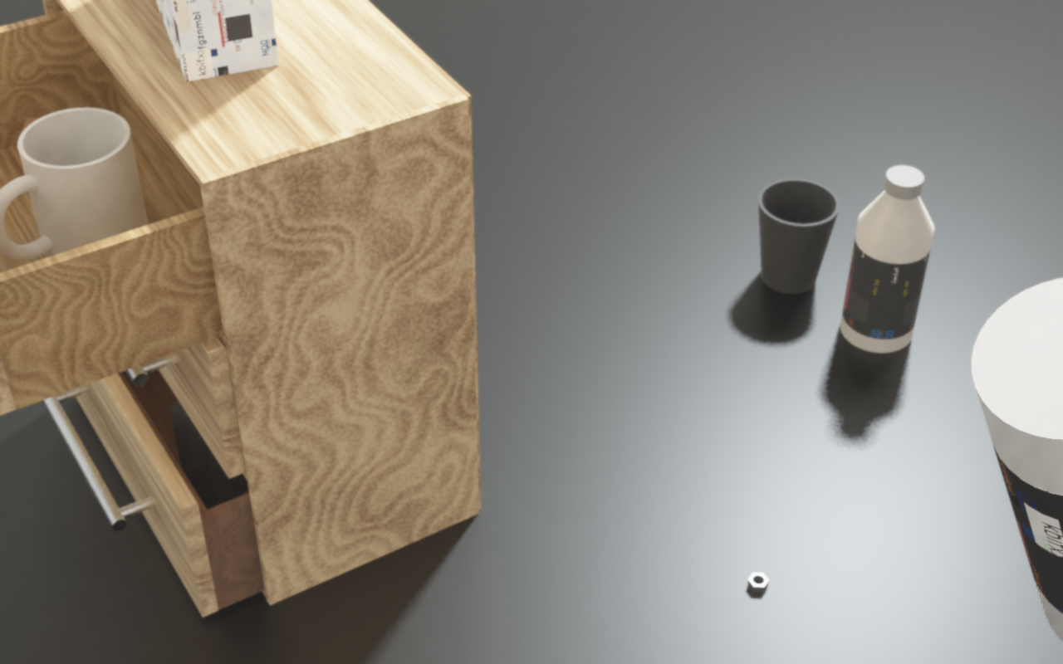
Prompt: what is the distance from camera to the bottle seen at 888,266 minus the distance to the mug seen at 79,189
[1] 101 cm
[2] 181 cm
[3] 56 cm
[4] 31 cm
Response: 4

Prompt: Point 459,187 further away than the cup seen at 795,242?
[1] Yes
[2] No
Response: 2

Prompt: Estimate the camera's range to the nut seen at 759,578.
[1] 202 cm
[2] 601 cm
[3] 349 cm
[4] 117 cm
Response: 4

Prompt: Looking at this photo, what's the depth of point 368,549?
[1] 204 cm
[2] 118 cm
Response: 2

Prompt: Depth-wise, point 354,450 or point 889,311: which comes first?
[1] point 889,311
[2] point 354,450
Response: 2

Prompt: Distance of point 842,464 from the lens?
[1] 127 cm
[2] 42 cm
[3] 73 cm
[4] 219 cm
Response: 1

